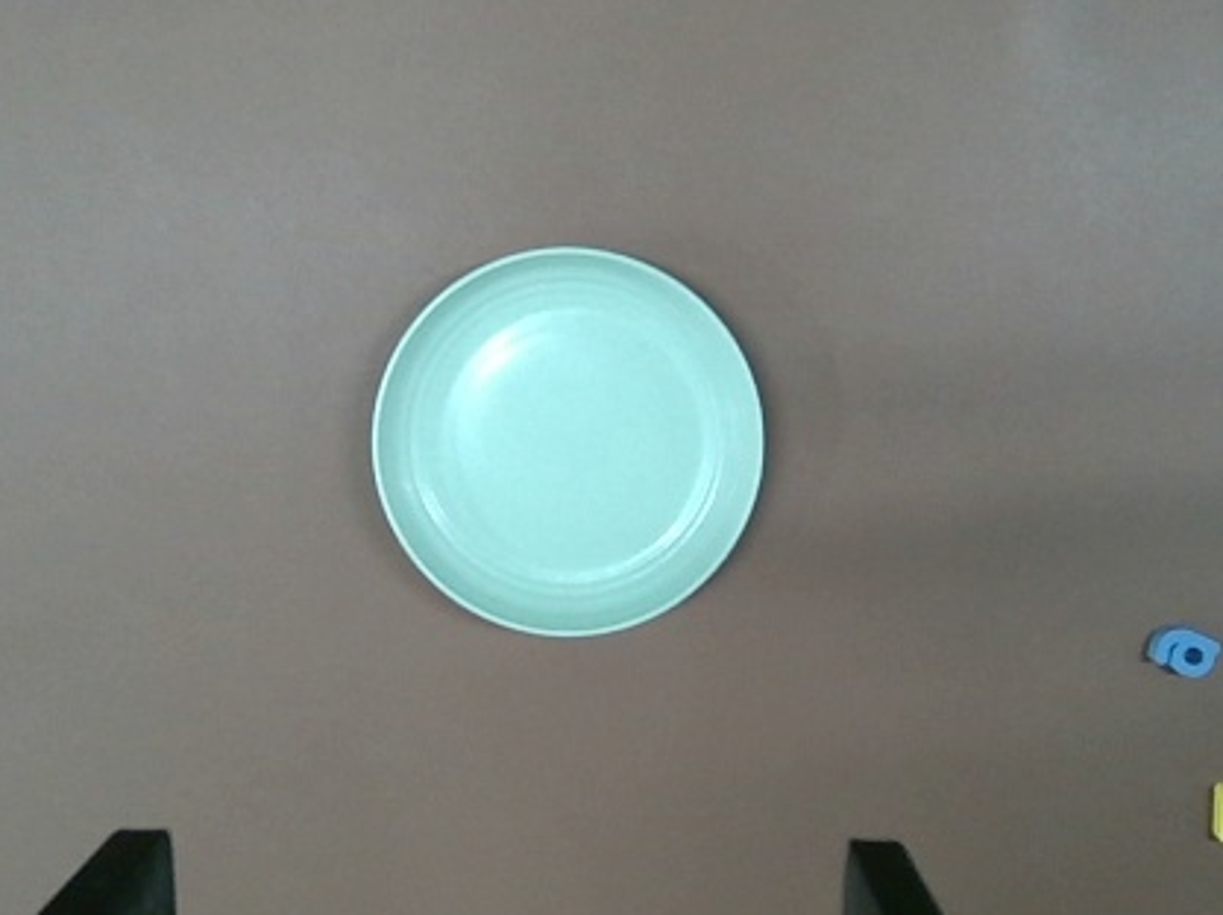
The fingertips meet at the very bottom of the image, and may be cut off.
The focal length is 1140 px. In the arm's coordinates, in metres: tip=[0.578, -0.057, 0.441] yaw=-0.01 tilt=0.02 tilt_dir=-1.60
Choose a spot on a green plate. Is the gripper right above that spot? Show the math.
Green plate: at (564, 417)
Going straight down, the gripper lands at: (565, 492)
Error right in the image ≈ 0.001 m
Error up in the image ≈ 0.039 m
Image right, in the arm's axes = (cos(yaw), sin(yaw)) = (cos(-0.01), sin(-0.01)) = (1.000, -0.010)
Image up, in the arm's axes = (-sin(yaw), cos(yaw)) = (0.010, 1.000)
Move = error right × image right + error up × image up = 0.001 × (1.000, -0.010) + 0.039 × (0.010, 1.000) = (0.001, 0.039) m
Goal = tip + move = (0.578, -0.057) + (0.001, 0.039) = (0.579, -0.018) m
Length of the move = √(0.001² + 0.039²) = 0.039 m
Lined up (within 0.02 m)? 0.039 ≥ 0.02, so no
